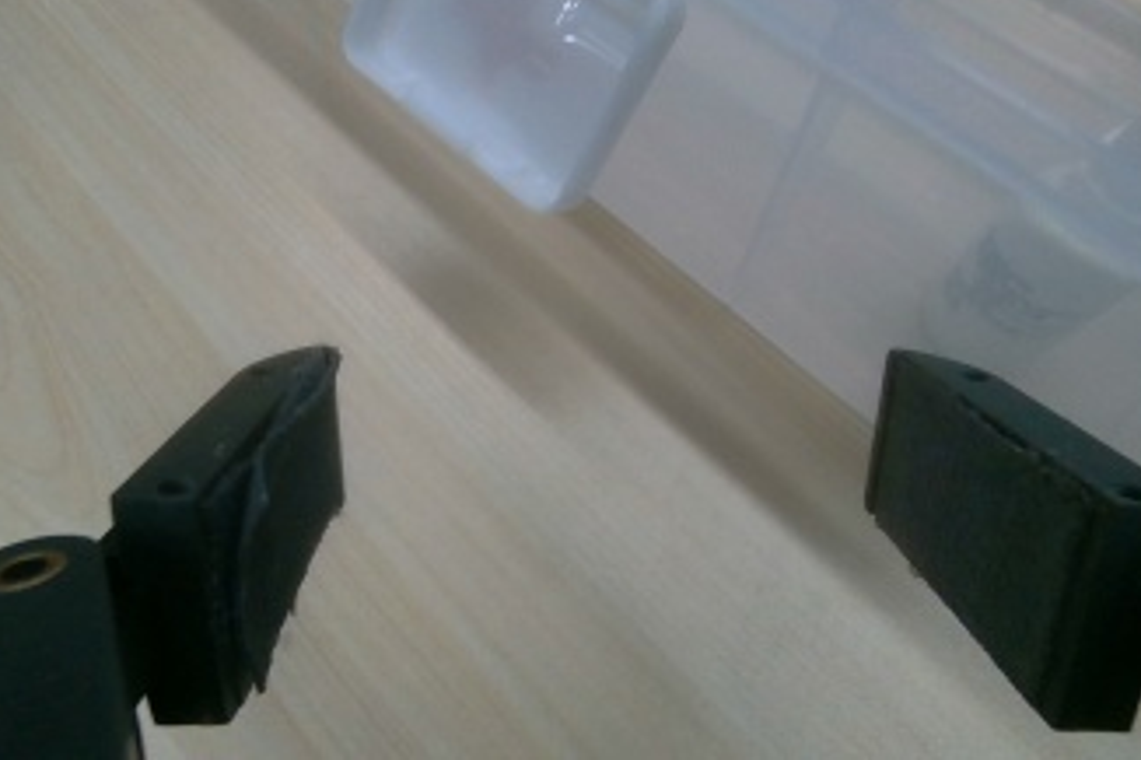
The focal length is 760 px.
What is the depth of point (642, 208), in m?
0.201
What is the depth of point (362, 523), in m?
0.177
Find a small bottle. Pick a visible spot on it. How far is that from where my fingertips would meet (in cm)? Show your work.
Where the fingertips would meet: at (594, 383), depth ≈ 11.2 cm
Small bottle: at (1037, 278), depth ≈ 12.4 cm
Forward = object depth - fingertip depth = 12.4 - 11.2 = 1.2 cm
Right of the fingertips ≈ 7.4 cm
Down from the fingertips ≈ -1.6 cm
Straight-line distance = √(forward² + right² + down²) = √(1.2² + 7.4² + (-1.6)²) = 7.7 cm
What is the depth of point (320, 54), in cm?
24.3
